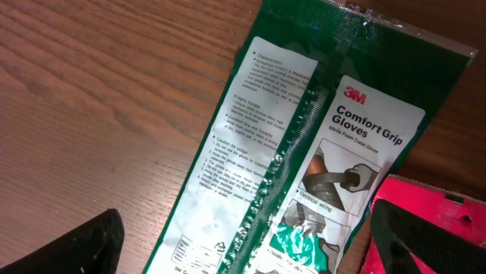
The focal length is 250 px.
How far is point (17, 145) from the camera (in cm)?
20.8
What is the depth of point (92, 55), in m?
0.20
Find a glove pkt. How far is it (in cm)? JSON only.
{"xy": [304, 153], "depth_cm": 16.9}
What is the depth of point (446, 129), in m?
0.18
